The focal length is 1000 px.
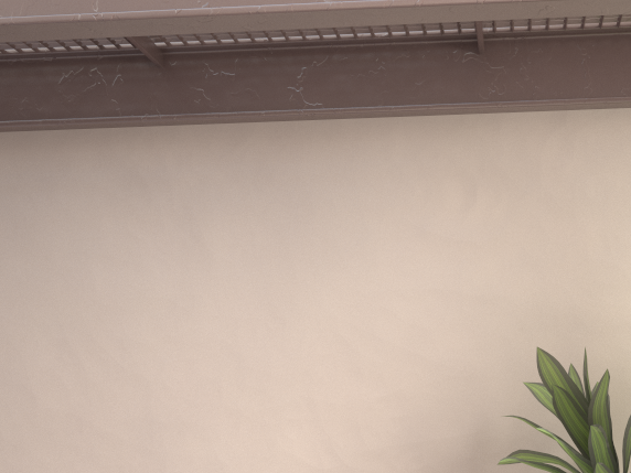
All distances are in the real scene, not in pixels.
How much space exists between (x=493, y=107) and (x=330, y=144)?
453 mm

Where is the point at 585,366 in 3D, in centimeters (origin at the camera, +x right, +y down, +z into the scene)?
(65, 30, 239)

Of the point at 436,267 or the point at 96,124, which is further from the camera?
the point at 96,124

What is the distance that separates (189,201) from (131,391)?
553 millimetres

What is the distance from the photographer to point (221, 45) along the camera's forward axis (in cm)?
294

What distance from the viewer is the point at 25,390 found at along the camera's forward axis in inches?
116

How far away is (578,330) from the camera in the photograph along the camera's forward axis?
8.78 ft

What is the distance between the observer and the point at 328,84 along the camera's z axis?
2899mm

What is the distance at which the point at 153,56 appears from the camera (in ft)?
9.60

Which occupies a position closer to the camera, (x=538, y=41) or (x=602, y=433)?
(x=602, y=433)

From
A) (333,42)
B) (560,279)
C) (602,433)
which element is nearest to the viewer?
(602,433)

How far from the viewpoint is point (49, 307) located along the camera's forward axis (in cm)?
298

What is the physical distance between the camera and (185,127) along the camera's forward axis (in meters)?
2.98

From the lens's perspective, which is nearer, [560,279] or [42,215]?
[560,279]

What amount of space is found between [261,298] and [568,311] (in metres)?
0.85

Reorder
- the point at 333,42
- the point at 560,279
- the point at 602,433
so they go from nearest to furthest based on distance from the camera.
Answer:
the point at 602,433 → the point at 560,279 → the point at 333,42

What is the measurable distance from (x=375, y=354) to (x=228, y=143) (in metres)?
0.70

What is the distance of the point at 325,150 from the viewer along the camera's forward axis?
2889 millimetres

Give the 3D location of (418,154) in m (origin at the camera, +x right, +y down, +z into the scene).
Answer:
(0.28, -0.21, 2.84)

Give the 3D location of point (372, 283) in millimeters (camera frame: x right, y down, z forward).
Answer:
(154, 127, 2807)

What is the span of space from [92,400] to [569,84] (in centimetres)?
157

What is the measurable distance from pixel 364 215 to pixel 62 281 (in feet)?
2.86

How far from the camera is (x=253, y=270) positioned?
9.44 ft
